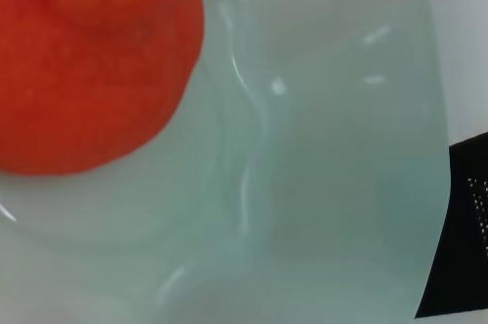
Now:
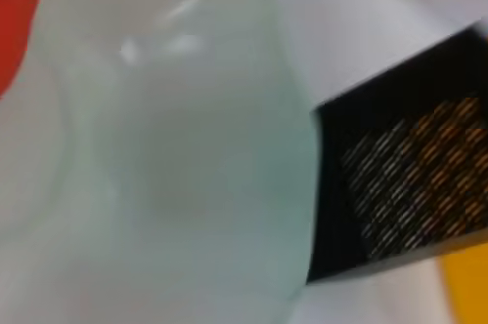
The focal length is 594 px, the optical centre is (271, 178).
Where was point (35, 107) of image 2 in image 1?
[176, 168]
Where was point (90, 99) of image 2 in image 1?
[221, 155]
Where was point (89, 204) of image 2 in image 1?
[218, 252]
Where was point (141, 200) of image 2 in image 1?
[262, 247]
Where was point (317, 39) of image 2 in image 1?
[437, 70]
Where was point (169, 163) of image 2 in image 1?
[288, 210]
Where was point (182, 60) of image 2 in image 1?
[303, 110]
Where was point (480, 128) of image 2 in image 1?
out of view
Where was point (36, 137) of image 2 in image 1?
[176, 194]
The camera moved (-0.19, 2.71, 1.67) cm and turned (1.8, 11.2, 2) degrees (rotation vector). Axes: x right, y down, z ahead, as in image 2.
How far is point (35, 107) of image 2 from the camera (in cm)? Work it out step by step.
Same point in image 1: (176, 168)
Lens distortion: small
With the camera's turn undone = (176, 168) rotated by (-1.8, -11.2, -2) degrees = (51, 192)
Shift in y = 192 - 107 = 85 px
Pixels from centre = 192 - 178 = 14 px
Depth = (focal length * move down - pixels from centre * move ahead) / shift = (594 * 2.71 - 14 * 1.67) / 85 = (1609.74 - 23.38) / 85 = 1586.36 / 85 = 18.7 cm
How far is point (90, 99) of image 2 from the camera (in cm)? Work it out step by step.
Same point in image 1: (221, 155)
Lens distortion: small
With the camera's turn undone = (221, 155) rotated by (-1.8, -11.2, -2) degrees = (100, 177)
Shift in y = 177 - 99 = 78 px
Pixels from centre = 177 - 178 = -1 px
Depth = (focal length * move down - pixels from centre * move ahead) / shift = (594 * 2.71 - (-1) * 1.67) / 78 = (1609.74 - (-1.67)) / 78 = 1611.41 / 78 = 20.7 cm
